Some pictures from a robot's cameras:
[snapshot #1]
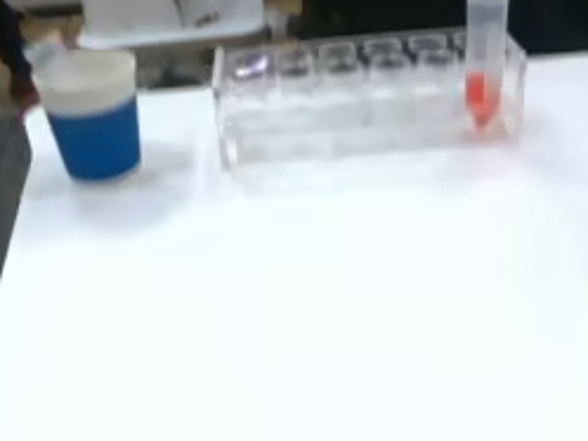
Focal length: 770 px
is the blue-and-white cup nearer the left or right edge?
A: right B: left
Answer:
B
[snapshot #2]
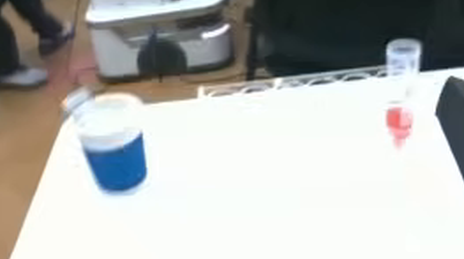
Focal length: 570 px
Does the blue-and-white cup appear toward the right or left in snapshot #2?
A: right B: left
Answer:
B
